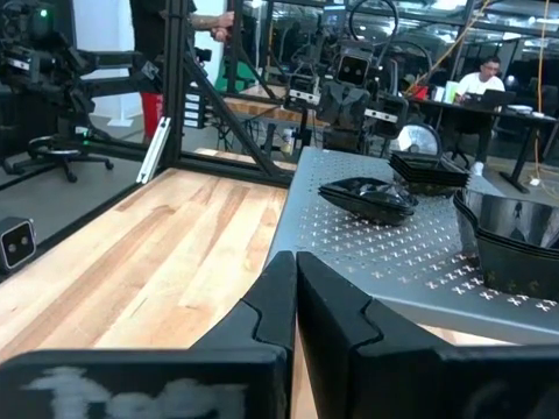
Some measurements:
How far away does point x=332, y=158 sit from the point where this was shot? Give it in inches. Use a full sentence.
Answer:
From where the picture was taken, point x=332, y=158 is about 17.6 in away.
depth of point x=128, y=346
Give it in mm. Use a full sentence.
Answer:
From the lens, point x=128, y=346 is about 340 mm away.
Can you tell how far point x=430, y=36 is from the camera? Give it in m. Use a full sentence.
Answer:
The distance between the lens and point x=430, y=36 is 3.788 m.
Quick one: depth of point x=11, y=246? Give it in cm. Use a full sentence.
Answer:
Point x=11, y=246 has a depth from the camera of 39.5 cm.
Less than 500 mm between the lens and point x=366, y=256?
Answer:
Yes.
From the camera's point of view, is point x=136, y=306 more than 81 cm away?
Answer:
No.
